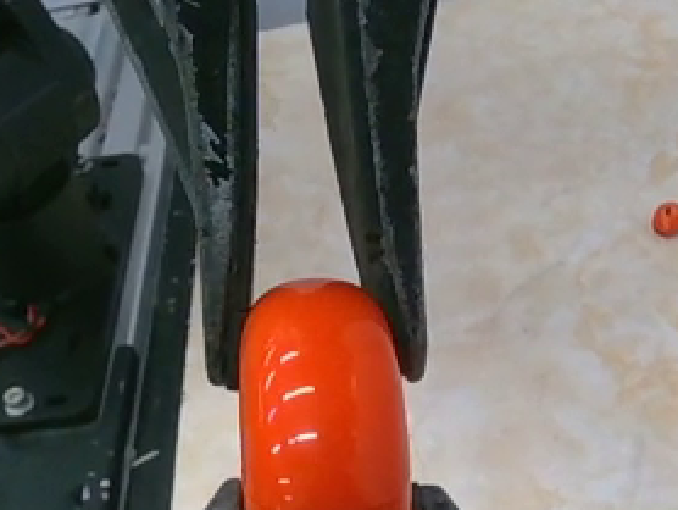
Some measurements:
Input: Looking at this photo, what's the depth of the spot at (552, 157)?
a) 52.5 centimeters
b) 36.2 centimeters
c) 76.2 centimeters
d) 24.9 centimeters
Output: a)
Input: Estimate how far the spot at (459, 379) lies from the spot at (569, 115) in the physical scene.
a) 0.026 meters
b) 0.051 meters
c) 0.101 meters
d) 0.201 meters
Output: d)
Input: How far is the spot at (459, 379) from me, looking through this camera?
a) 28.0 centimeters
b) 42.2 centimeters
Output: b)
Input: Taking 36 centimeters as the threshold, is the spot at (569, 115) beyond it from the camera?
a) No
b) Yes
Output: b)
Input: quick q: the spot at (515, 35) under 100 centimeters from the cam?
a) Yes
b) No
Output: a)
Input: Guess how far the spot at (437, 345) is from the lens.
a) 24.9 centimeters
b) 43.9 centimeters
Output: b)
